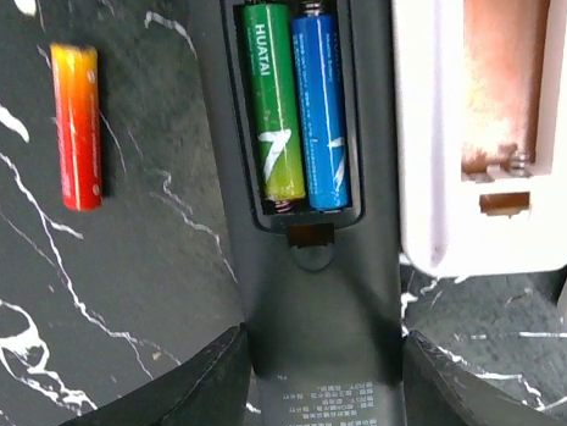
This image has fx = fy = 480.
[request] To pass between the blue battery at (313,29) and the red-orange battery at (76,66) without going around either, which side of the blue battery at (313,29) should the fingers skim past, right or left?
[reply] left
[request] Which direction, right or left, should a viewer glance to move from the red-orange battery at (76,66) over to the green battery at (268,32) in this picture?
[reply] right
